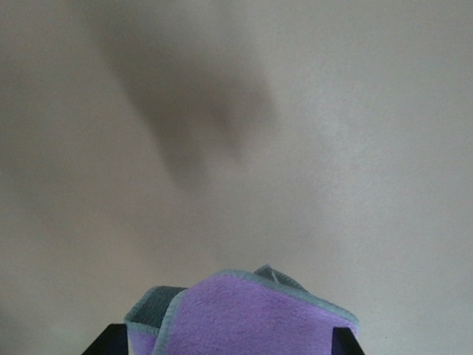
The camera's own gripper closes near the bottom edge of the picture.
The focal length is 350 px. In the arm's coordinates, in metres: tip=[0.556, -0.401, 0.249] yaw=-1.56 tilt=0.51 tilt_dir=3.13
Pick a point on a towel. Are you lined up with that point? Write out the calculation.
Towel: pixel (240, 353)
Where the gripper would land: (234, 289)
Offset right in the image ≈ 0.004 m
Offset up in the image ≈ -0.022 m
Image right, in the arm's axes = (cos(yaw), sin(yaw)) = (cos(-1.56), sin(-1.56)) = (0.011, -1.000)
Image up, in the arm's axes = (-sin(yaw), cos(yaw)) = (1.000, 0.011)
Move = offset right · image right + offset up · image up = 0.004 · (0.011, -1.000) + (-0.022) · (1.000, 0.011) = (-0.022, -0.004) m
New position = tip + move = (0.556, -0.401) + (-0.022, -0.004) = (0.534, -0.405) m
Length of the move = √((-0.022)² + (-0.004)²) = 0.022 m
Lined up (within 0.02 m)? 0.022 ≥ 0.02, so no
